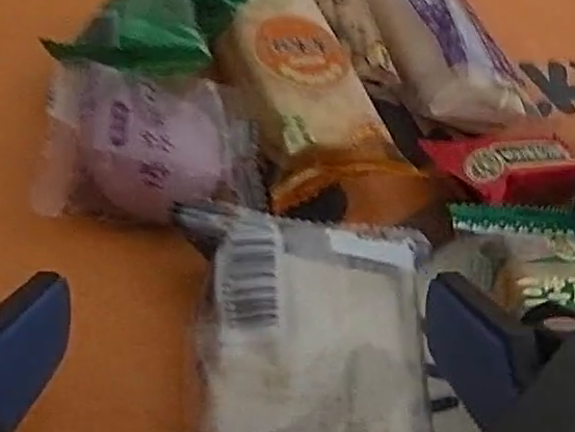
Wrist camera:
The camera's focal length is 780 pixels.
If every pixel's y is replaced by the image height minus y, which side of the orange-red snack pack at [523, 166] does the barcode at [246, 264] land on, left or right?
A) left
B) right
A
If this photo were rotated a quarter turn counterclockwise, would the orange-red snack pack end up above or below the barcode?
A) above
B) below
A
